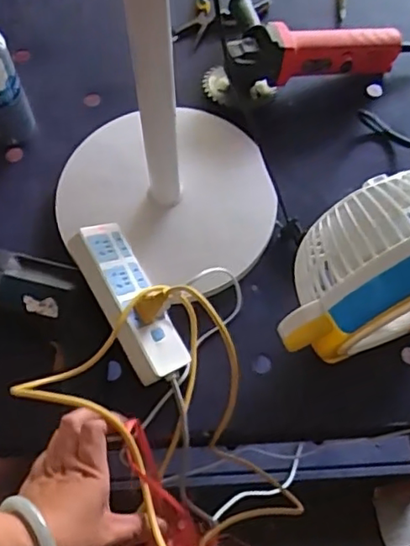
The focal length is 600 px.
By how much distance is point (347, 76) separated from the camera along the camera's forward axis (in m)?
0.843

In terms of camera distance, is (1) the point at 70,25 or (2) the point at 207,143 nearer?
(2) the point at 207,143

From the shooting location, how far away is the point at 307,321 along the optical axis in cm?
55.2

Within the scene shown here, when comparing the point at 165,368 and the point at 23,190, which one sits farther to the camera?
the point at 23,190

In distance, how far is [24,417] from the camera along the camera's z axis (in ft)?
2.174

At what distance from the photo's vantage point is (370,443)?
118.8 cm

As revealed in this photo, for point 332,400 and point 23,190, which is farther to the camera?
point 23,190

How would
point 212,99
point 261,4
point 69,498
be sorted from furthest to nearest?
1. point 261,4
2. point 212,99
3. point 69,498

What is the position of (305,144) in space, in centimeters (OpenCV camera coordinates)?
(13.7, -17.5, 82.3)

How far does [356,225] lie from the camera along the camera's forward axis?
0.584 meters

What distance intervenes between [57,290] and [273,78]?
1.339 ft

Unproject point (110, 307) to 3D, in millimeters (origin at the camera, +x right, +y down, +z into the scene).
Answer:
(-102, 37, 646)

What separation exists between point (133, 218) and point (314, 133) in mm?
284

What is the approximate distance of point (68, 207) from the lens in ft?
2.412

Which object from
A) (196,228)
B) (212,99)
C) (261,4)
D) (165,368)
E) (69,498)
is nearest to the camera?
(69,498)

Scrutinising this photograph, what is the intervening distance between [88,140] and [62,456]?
1.435ft

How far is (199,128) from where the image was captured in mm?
778

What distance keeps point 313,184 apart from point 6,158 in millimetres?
415

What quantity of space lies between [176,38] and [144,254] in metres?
0.358

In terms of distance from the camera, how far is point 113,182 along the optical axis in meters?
0.743

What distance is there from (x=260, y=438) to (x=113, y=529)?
260mm

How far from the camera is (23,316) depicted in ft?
2.169

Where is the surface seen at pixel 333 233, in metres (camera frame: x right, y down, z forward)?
(0.127, -0.039, 0.594)
